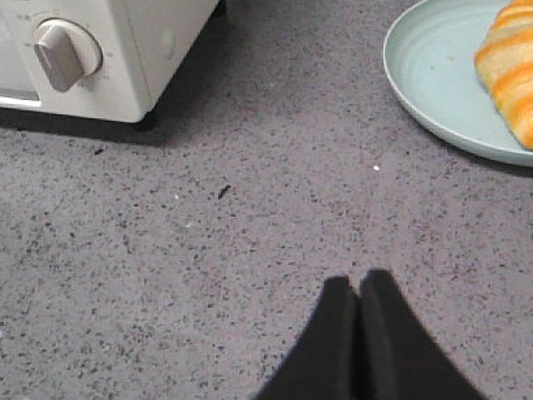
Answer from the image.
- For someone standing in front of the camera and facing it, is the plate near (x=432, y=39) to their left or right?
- Left.
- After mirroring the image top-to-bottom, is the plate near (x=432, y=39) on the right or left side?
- Right.
